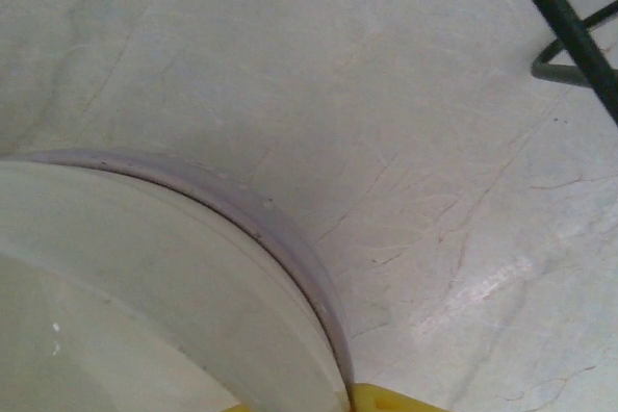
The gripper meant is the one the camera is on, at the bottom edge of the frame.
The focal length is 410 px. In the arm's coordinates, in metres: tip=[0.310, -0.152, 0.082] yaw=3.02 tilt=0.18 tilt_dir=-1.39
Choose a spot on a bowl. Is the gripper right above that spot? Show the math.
Bowl: pixel (136, 291)
Going straight down, the gripper lands at: (338, 297)
Offset right in the picture ≈ -0.025 m
Offset up in the picture ≈ 0.039 m
Picture right, in the arm's axes = (cos(yaw), sin(yaw)) = (cos(3.02), sin(3.02)) = (-0.993, 0.121)
Picture up, in the arm's axes = (-sin(yaw), cos(yaw)) = (-0.121, -0.993)
Move = offset right × picture right + offset up × picture up = -0.025 × (-0.993, 0.121) + 0.039 × (-0.121, -0.993) = (0.020, -0.042) m
Target = tip + move = (0.310, -0.152) + (0.020, -0.042) = (0.330, -0.194) m
Distance to move = √(0.020² + (-0.042)²) = 0.047 m
Lined up (within 0.02 m)? 0.047 ≥ 0.02, so no
